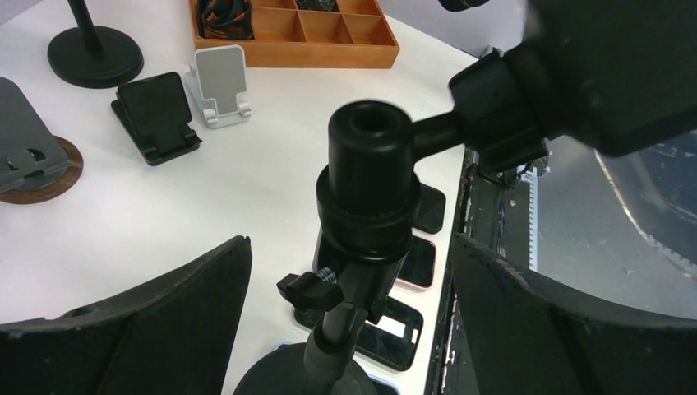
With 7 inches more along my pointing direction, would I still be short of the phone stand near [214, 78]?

Yes.

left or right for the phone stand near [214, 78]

left

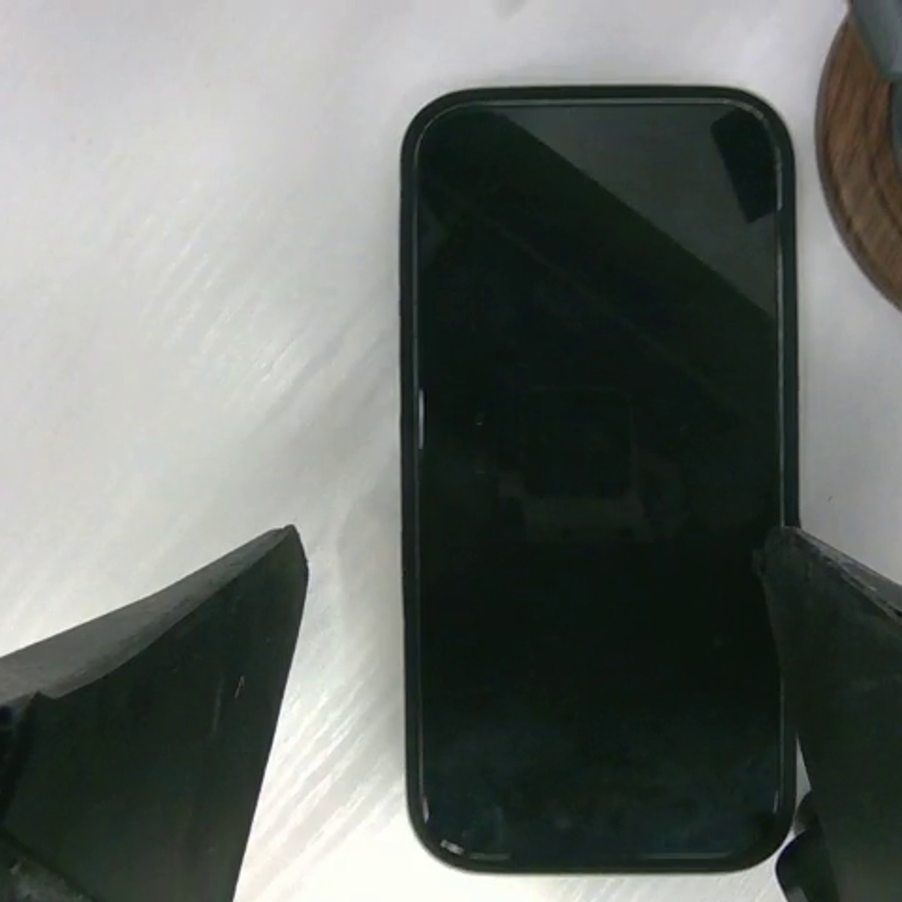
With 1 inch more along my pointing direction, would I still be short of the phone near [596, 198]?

Yes.

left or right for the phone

right

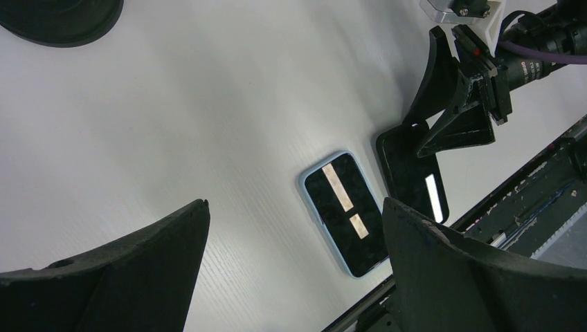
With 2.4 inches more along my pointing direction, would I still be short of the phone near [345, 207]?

Yes.

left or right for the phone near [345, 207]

right

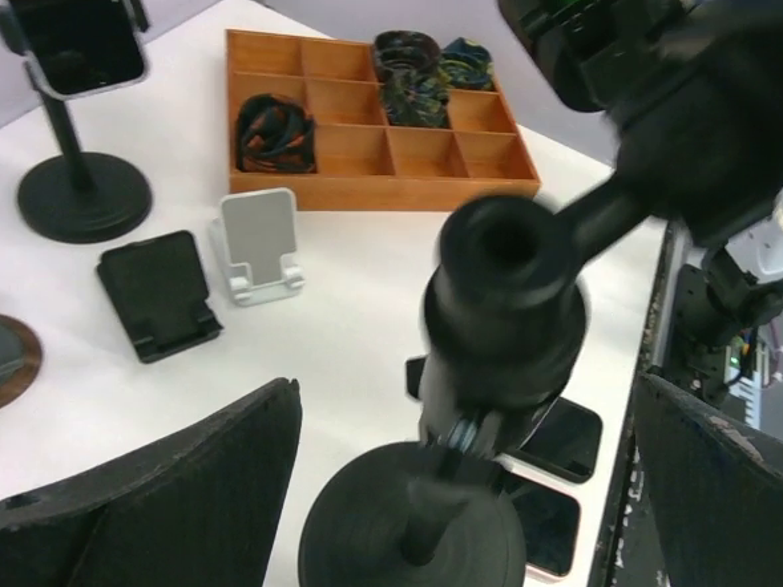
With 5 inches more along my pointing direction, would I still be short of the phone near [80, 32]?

Yes.

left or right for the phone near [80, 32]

left

